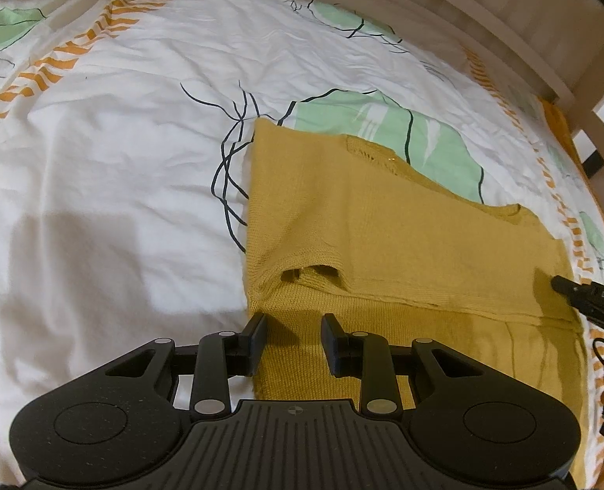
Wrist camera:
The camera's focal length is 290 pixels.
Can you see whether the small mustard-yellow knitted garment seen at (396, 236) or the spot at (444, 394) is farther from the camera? small mustard-yellow knitted garment seen at (396, 236)
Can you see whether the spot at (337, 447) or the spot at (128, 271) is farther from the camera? spot at (128, 271)
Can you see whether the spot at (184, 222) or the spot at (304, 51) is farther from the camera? spot at (304, 51)
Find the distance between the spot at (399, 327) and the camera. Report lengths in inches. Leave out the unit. 6.1
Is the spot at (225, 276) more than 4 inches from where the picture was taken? Yep
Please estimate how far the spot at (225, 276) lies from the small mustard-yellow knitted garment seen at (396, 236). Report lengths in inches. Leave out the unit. 4.4
